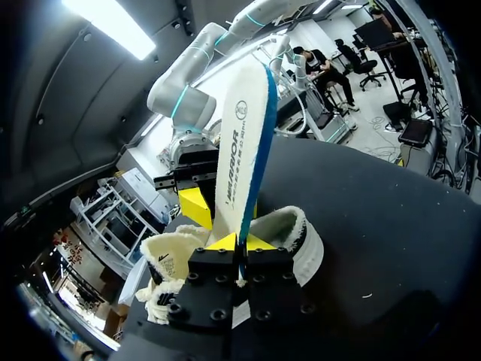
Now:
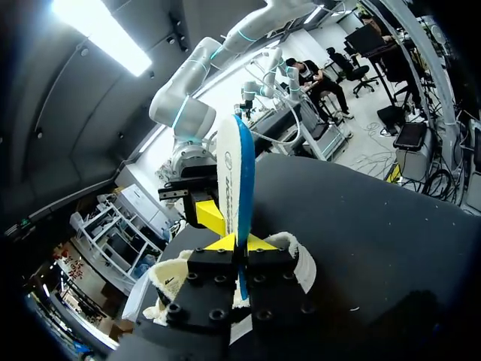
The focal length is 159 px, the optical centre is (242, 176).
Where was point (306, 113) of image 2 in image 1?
[311, 101]
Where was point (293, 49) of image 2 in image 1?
[301, 38]
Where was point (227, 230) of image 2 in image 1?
moved
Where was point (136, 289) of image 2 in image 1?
[133, 272]
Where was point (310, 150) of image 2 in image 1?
[313, 139]
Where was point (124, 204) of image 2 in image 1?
[125, 188]
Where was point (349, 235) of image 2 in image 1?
[360, 215]
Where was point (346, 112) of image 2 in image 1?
[352, 104]
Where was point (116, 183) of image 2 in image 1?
[117, 167]
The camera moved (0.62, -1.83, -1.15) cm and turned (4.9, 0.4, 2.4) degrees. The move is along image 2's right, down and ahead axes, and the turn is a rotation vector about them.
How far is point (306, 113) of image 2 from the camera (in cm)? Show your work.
Match in image 1: (311, 101)
Lens distortion: too large to triangulate
Depth ~ 166.9 cm
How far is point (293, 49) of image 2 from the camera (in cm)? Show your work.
Match in image 1: (301, 38)
Lens distortion: too large to triangulate
Depth ~ 385.2 cm
